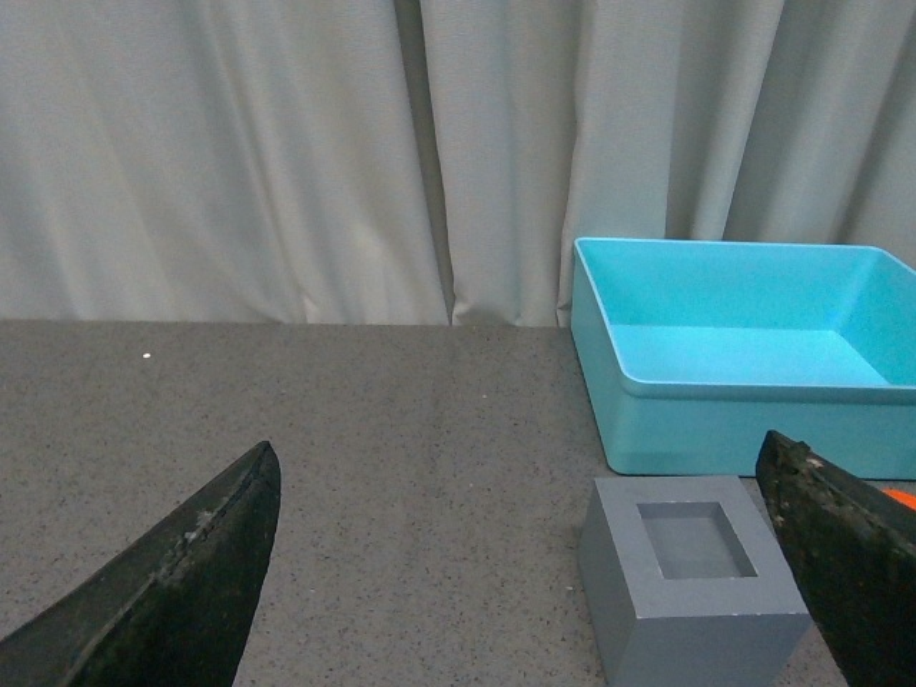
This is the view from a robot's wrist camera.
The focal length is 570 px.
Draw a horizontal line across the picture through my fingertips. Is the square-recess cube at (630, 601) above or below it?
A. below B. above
A
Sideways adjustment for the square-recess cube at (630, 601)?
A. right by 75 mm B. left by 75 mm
A
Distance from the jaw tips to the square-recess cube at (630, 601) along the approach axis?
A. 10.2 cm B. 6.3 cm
A
